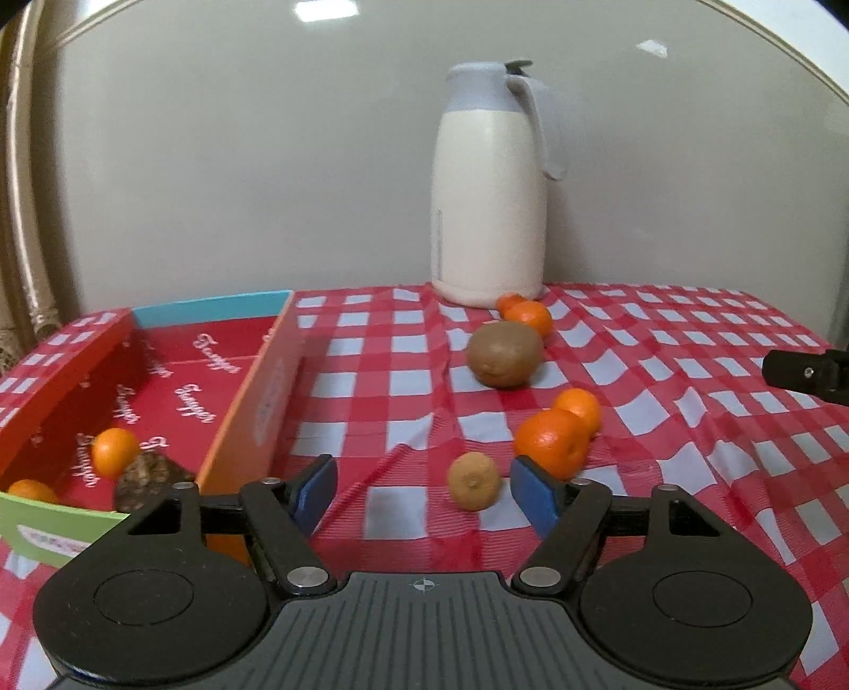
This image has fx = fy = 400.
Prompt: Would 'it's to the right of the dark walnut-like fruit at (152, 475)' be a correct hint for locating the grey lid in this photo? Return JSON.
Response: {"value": "yes"}

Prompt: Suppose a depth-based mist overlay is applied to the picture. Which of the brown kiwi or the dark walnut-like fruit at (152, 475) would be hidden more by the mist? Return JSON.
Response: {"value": "the brown kiwi"}

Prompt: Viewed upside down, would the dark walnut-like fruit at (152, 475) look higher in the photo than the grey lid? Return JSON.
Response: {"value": "yes"}

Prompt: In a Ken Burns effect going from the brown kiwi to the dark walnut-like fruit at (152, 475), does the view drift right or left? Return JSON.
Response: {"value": "left"}

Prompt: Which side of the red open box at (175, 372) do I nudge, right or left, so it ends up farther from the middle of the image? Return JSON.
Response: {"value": "right"}

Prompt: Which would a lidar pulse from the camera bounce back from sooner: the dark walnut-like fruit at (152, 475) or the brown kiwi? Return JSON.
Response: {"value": "the dark walnut-like fruit"}

